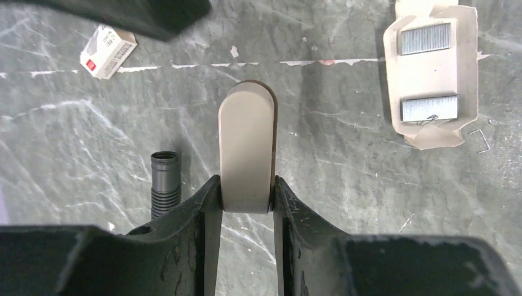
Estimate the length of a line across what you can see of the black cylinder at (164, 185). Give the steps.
True span ≈ 2.4 cm
Endpoints: (152, 185), (180, 185)
Span in the image = 180 - 152 = 28 px
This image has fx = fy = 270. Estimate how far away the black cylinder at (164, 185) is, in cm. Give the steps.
Distance from the camera = focal length * true span / span in the image = 270 * 2.4 / 28 = 23.1 cm
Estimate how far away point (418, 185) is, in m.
0.16
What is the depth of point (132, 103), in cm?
25.8
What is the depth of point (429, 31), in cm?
13.8
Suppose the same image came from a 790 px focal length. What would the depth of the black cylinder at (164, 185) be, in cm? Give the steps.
Distance from the camera = focal length * true span / span in the image = 790 * 2.4 / 28 = 67.7 cm
